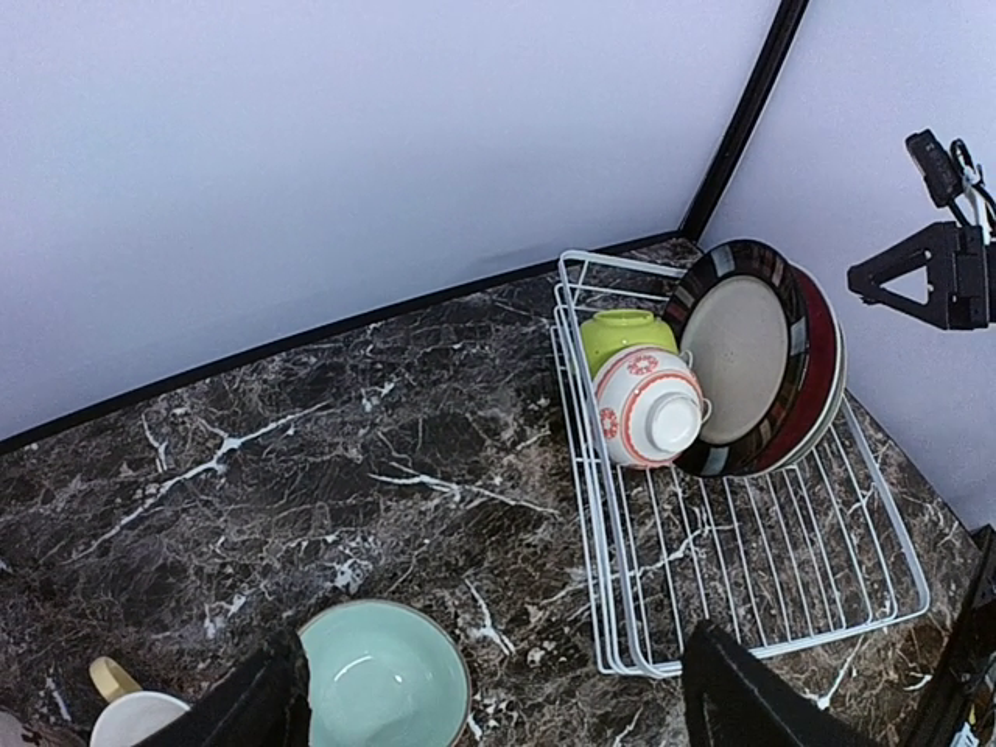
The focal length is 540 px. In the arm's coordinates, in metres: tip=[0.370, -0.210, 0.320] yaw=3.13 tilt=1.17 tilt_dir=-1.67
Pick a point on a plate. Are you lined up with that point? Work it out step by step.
Plate: at (735, 312)
Where the gripper would land if lowered vertically: (408, 743)
Error right in the picture ≈ 0.263 m
Error up in the picture ≈ 0.334 m
Picture right, in the arm's axes = (cos(yaw), sin(yaw)) = (cos(3.13), sin(3.13)) = (-1.000, 0.012)
Picture up, in the arm's axes = (-sin(yaw), cos(yaw)) = (-0.012, -1.000)
Move = error right × picture right + error up × picture up = 0.263 × (-1.000, 0.012) + 0.334 × (-0.012, -1.000) = (-0.267, -0.331) m
New position = tip + move = (0.370, -0.210) + (-0.267, -0.331) = (0.103, -0.541) m
Length of the move = √((-0.267)² + (-0.331)²) = 0.425 m
Lined up (within 0.02 m)? 0.425 ≥ 0.02, so no
